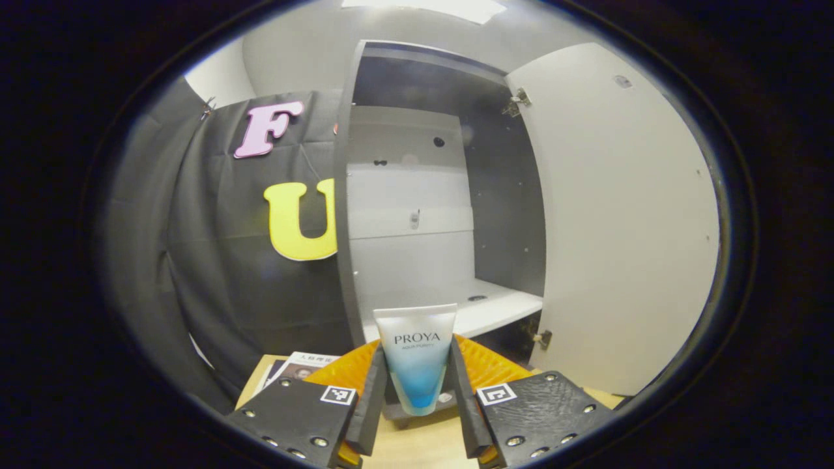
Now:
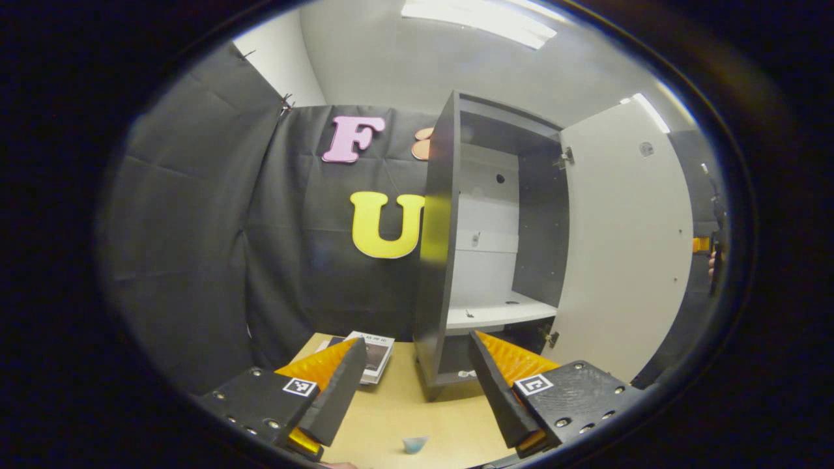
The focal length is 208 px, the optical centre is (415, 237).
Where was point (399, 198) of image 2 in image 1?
[319, 185]
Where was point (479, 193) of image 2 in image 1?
[413, 161]
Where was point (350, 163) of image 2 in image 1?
[263, 156]
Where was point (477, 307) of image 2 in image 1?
[432, 308]
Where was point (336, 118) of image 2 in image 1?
[251, 111]
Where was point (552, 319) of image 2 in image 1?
[539, 313]
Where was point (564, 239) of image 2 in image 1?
[535, 202]
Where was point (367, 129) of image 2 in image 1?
[283, 115]
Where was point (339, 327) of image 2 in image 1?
[285, 346]
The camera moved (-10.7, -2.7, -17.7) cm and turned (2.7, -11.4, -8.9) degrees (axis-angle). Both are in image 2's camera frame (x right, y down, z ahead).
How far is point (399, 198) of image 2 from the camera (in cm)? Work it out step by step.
In image 1: (319, 185)
Lens distortion: too large to triangulate
Depth by eye ≈ 94.0 cm
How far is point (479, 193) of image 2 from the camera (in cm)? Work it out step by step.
In image 1: (413, 161)
Lens distortion: too large to triangulate
Depth by eye ≈ 77.4 cm
